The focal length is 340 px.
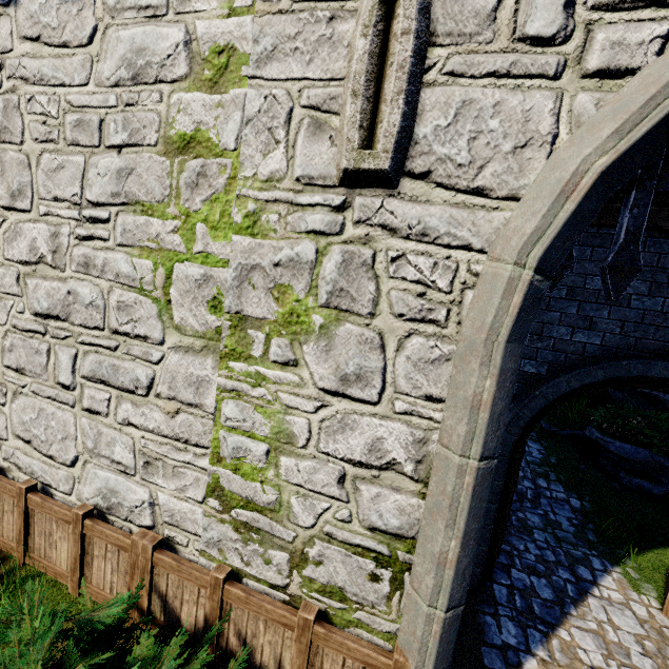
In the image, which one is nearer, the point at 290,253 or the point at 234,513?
the point at 290,253

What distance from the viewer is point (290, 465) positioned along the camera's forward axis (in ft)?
11.0

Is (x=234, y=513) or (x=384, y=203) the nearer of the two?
(x=384, y=203)

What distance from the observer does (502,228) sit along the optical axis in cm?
254

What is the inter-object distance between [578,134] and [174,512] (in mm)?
5203

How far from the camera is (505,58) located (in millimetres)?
2502

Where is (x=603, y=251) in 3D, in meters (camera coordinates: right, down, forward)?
(3.60, -1.11, 4.52)

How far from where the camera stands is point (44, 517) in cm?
438

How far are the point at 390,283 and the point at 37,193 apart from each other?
4.50 metres

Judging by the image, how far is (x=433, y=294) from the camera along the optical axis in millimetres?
2806

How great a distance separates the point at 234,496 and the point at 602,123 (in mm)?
4442

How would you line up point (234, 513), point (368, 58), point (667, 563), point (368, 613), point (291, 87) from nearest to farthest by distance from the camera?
point (368, 58), point (291, 87), point (368, 613), point (234, 513), point (667, 563)

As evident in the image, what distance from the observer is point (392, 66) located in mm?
2631

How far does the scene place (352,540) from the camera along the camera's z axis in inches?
127

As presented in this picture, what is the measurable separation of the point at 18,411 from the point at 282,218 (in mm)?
4636

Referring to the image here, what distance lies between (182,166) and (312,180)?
4.83 ft

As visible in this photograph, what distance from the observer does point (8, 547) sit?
461 centimetres

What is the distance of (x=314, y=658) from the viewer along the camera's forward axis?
130 inches

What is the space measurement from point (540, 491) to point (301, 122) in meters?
9.39

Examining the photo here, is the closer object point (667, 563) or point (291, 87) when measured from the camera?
point (291, 87)

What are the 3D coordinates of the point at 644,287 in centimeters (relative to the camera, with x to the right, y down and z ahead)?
(406, -62, 442)

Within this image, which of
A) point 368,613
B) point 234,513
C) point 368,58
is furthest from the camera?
point 234,513

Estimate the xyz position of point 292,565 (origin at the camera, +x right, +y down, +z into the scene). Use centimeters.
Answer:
(-43, 237, 346)
